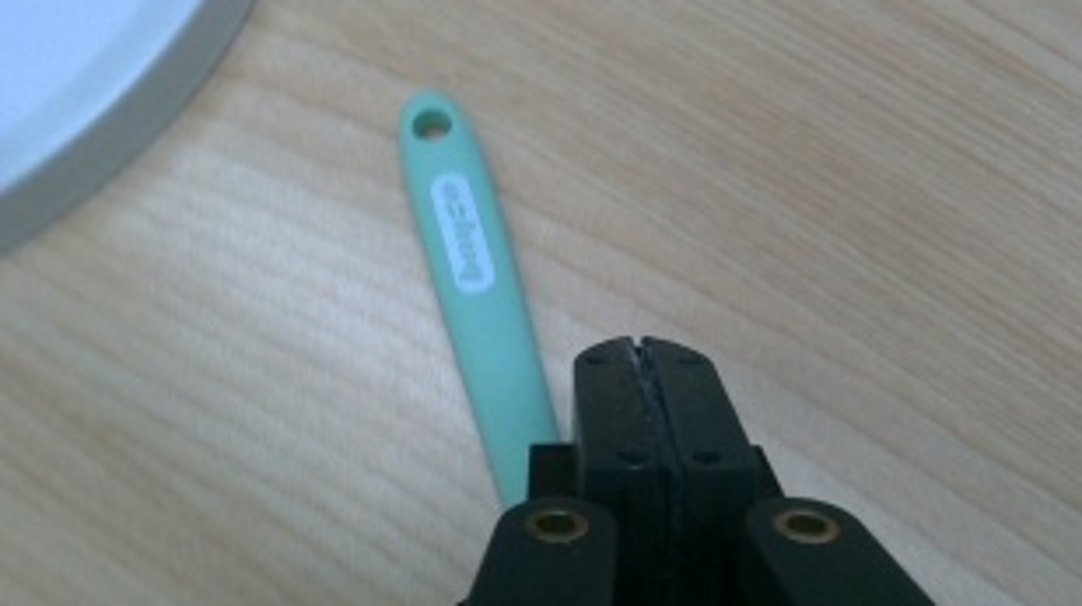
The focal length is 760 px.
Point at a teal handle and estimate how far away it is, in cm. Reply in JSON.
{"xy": [446, 180], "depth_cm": 13.8}
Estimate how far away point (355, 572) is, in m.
0.12
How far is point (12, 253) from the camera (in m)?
0.14
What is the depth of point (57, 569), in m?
0.12
